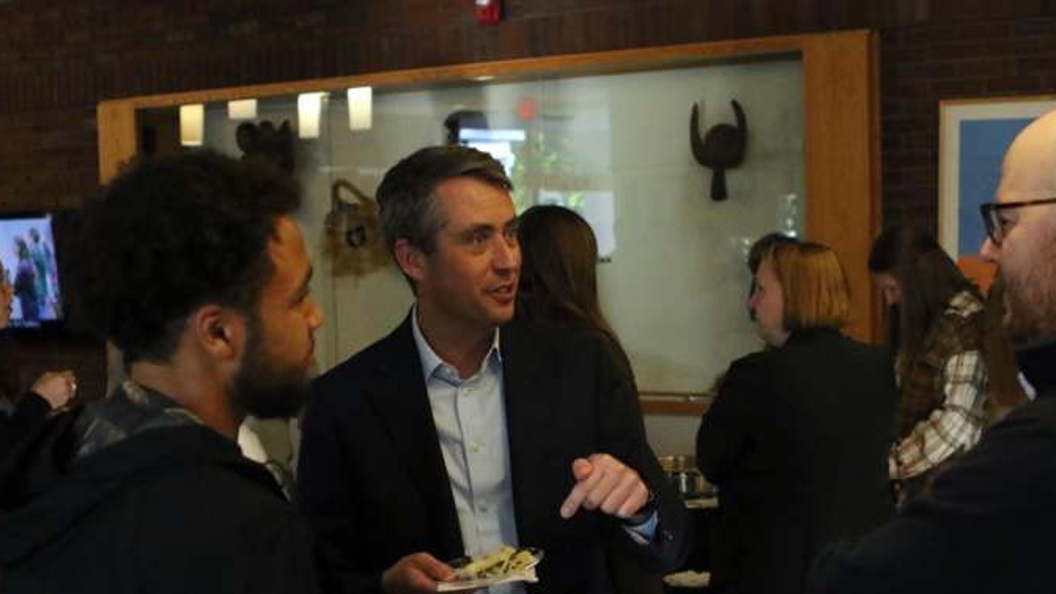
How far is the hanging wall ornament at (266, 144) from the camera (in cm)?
743.0
